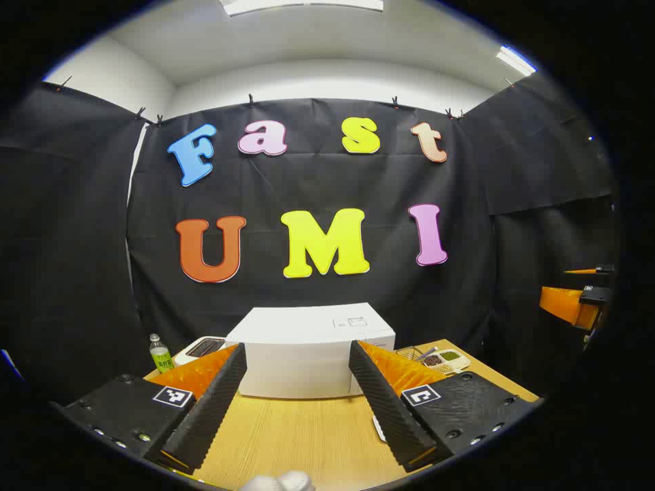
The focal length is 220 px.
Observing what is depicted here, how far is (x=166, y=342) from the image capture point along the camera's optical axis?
64.8cm

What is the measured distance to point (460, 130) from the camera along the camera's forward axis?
0.962 metres

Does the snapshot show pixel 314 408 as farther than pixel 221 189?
No

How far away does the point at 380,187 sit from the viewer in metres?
0.892

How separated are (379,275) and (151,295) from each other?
947 millimetres

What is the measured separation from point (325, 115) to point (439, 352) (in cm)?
123.9

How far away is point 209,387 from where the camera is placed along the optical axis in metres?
0.073

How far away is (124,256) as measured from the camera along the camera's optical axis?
0.589 m

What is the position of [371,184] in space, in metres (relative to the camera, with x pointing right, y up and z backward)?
(0.193, 0.295, -0.891)

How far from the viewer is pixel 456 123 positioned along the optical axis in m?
0.976

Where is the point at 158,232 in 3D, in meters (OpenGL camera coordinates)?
(-0.679, 0.062, -0.689)

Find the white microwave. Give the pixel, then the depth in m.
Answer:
[303,341], 0.416 m

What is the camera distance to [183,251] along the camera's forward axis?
718 mm

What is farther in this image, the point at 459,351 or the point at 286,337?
the point at 459,351

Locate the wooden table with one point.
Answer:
(303, 436)

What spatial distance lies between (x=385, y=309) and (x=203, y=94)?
1.571m

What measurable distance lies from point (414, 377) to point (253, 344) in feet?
1.331

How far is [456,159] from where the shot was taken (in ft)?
3.004

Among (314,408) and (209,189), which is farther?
(209,189)
